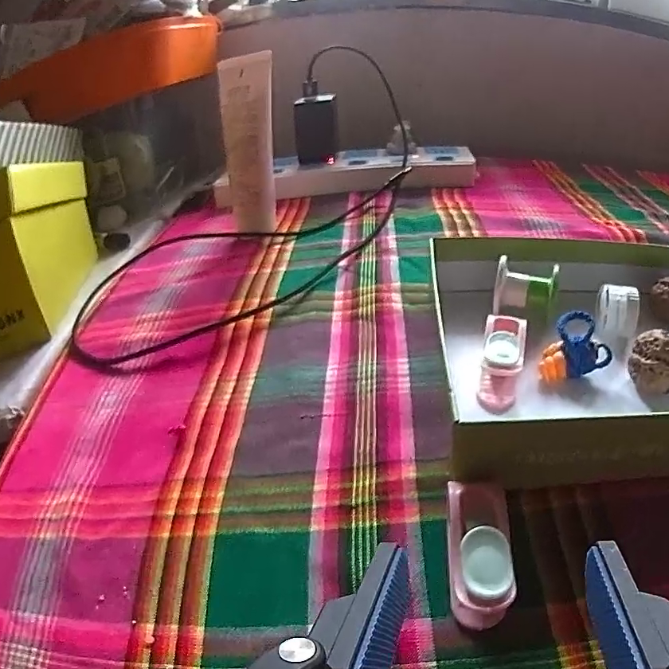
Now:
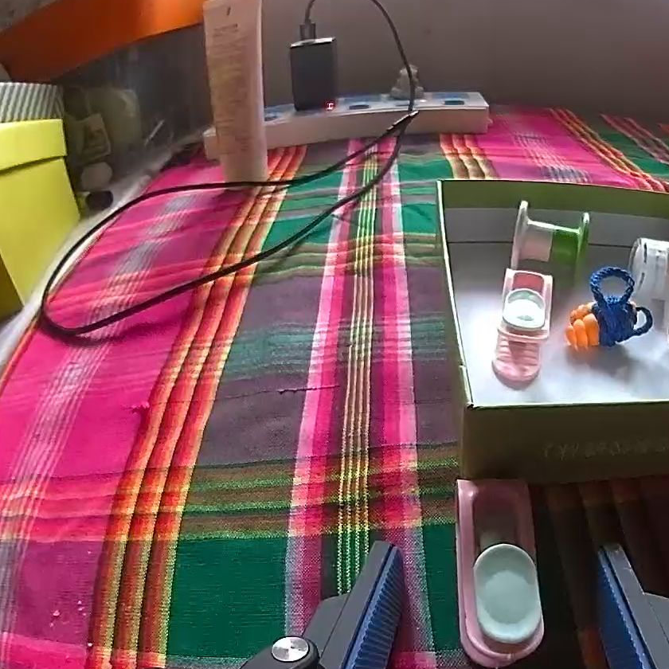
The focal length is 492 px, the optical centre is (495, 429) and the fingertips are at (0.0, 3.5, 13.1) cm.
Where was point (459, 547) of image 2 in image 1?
[449, 537]
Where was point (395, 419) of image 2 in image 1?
[397, 439]
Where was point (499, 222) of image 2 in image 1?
[483, 273]
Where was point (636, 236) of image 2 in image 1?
[602, 282]
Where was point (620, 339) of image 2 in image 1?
[584, 372]
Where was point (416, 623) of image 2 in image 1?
[415, 596]
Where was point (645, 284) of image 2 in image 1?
[608, 324]
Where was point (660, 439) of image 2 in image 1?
[619, 448]
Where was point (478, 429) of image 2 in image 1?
[463, 440]
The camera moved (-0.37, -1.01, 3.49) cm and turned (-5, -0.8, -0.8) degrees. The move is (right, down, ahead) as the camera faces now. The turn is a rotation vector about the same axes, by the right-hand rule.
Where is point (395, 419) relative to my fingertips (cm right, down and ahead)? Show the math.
Same point in image 1: (397, 439)
Lens distortion: small
With the camera's turn undone = (397, 439) rotated by (5, 0.8, 0.8) degrees = (404, 395)
Shift in y = 395 - 419 = -24 px
Pixels from centre = 395 - 429 = -34 px
Depth = (focal length * move down - pixels from centre * move ahead) / shift = (492 * (-1.01) - (-34) * 3.49) / (-24) = (-496.92 - (-118.66)) / (-24) = -378.26 / (-24) = 15.8 cm
Right of the camera = (x - centre x) * depth / focal length = (395 - 495) * 15.8 / 492 = -3.2 cm
Down from the camera = (y - centre y) * depth / focal length = (419 - 429) * 15.8 / 492 = -0.3 cm
From the fingertips = (right, down, depth) - fingertips = (-3.2, -0.3, 15.8) - (0.0, 3.5, 13.1) = (-3.2, -3.8, 2.7) cm
Between the fingers? no
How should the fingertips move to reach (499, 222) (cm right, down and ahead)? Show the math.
Same point in image 1: (483, 273)
Lens distortion: small
With the camera's turn undone = (483, 273) rotated by (5, 0.8, 0.8) degrees = (492, 224)
Shift in x = 492 - 499 = -7 px, too small to triangulate
Estimated depth: about 22.5 cm
Right of the camera: about 0.2 cm
Down from the camera: about -10.1 cm
From the fingertips = (right, down, depth) - fingertips = (0.2, -10.1, 22.5) - (0.0, 3.5, 13.1) = (0.2, -13.6, 9.4) cm
Between the fingers? no
